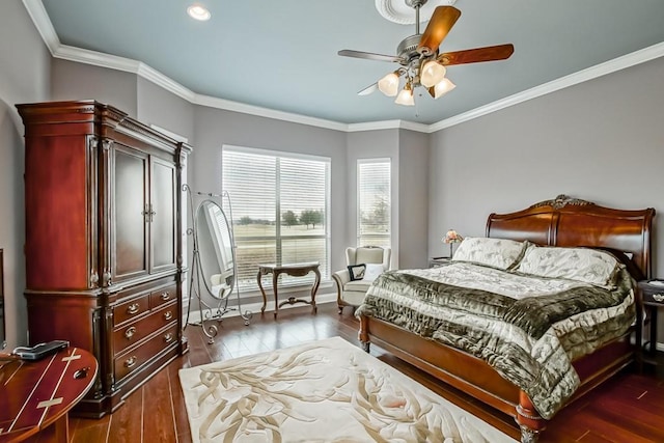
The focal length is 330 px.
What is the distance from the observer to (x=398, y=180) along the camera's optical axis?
552cm

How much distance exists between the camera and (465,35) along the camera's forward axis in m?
2.99

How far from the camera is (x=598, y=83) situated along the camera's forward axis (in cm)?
369

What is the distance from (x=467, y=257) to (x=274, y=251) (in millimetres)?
2799

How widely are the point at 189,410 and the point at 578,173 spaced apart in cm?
457

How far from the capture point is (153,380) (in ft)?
9.37

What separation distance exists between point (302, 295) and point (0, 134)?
4037 millimetres

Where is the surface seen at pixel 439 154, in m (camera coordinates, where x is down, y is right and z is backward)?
(-1.15, 1.83, -5.69)

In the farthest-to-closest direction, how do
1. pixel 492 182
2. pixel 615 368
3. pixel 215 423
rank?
pixel 492 182
pixel 615 368
pixel 215 423

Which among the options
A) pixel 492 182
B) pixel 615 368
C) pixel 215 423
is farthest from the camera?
pixel 492 182

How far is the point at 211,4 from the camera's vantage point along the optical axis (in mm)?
2592

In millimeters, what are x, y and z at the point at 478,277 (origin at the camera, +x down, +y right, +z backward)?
(547, 1433, -3260)

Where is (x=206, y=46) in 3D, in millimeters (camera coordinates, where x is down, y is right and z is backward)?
(-1679, -1197, -3197)

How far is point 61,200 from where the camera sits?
2.34 metres

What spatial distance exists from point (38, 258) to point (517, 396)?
3.36m

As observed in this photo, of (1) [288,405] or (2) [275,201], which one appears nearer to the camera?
(1) [288,405]

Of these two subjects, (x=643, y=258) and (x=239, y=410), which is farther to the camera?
(x=643, y=258)

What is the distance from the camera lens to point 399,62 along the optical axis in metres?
2.41

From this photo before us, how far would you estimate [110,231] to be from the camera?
8.03ft

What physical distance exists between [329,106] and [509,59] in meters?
2.33

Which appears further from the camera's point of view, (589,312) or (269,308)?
(269,308)

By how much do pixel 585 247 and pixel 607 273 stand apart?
0.73 meters

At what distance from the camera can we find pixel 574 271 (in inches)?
123
